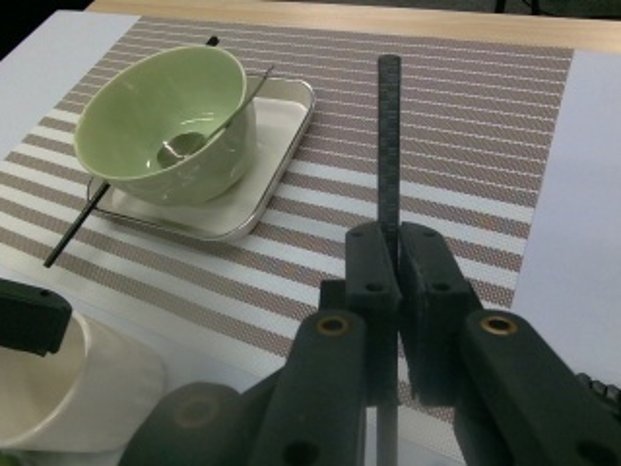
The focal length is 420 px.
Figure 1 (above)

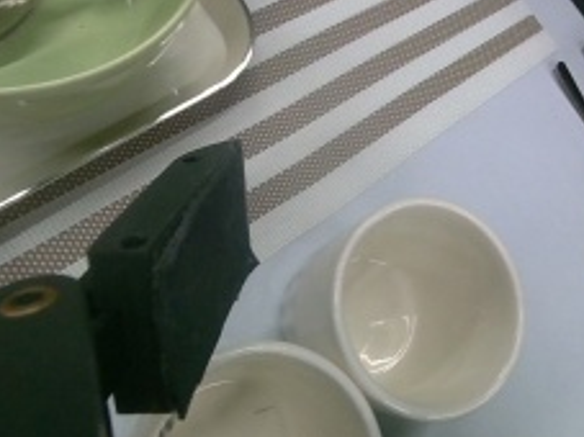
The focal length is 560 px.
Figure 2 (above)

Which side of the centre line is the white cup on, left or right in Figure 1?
left
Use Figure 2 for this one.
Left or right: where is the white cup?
right
